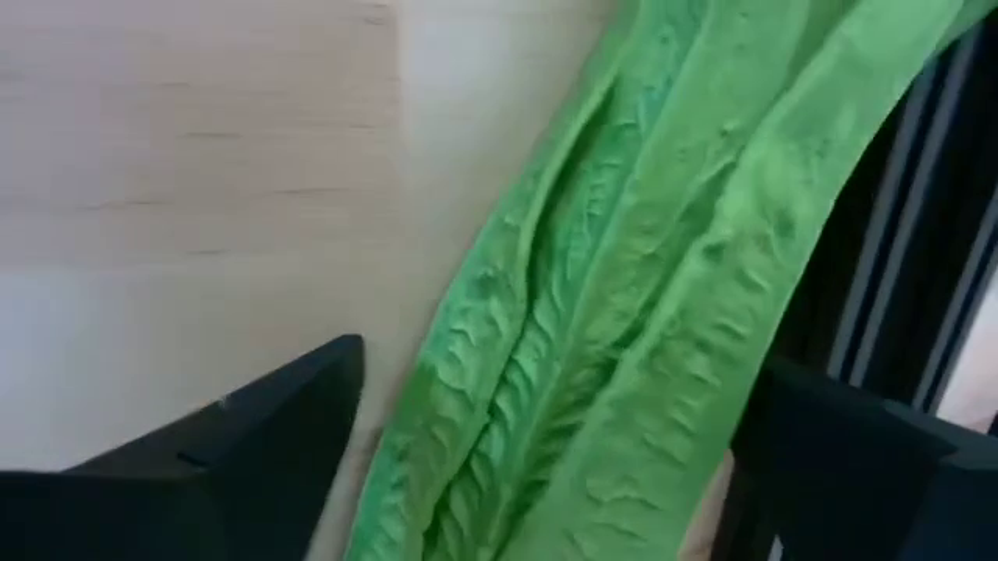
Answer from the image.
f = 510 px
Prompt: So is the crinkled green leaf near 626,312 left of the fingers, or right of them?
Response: In this image, the crinkled green leaf near 626,312 sits on the gripper's right.

